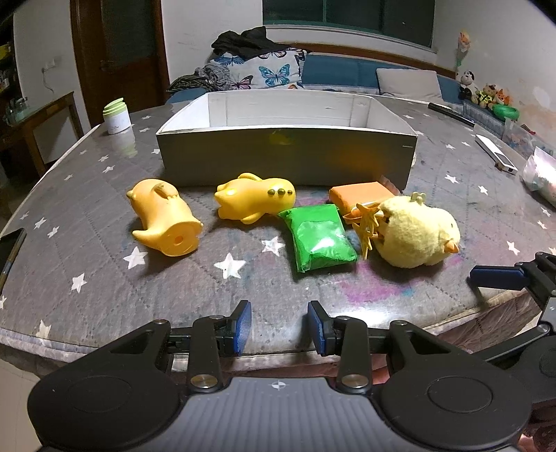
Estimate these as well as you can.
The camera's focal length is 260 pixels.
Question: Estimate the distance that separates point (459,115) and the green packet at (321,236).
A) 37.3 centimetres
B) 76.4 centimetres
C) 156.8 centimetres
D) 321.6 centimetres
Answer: B

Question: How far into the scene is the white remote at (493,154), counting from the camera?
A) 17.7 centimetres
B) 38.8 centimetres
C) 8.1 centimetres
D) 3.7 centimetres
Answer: B

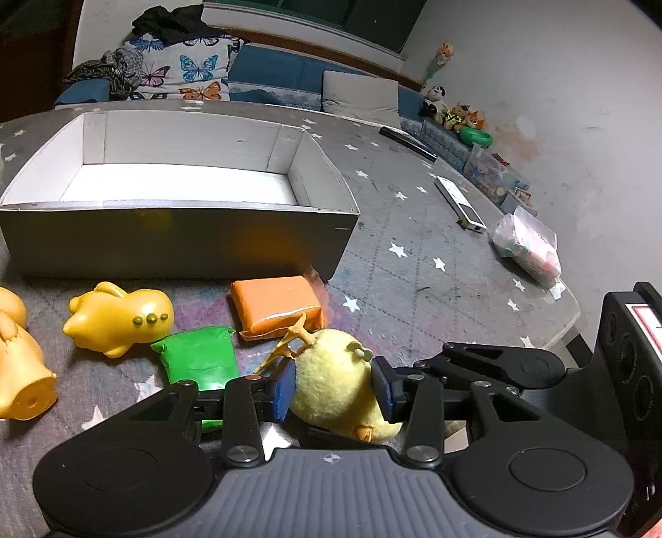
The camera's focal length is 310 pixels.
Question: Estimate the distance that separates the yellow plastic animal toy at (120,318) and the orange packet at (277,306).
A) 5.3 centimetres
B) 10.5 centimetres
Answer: B

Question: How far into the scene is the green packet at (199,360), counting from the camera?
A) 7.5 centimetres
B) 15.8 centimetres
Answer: B

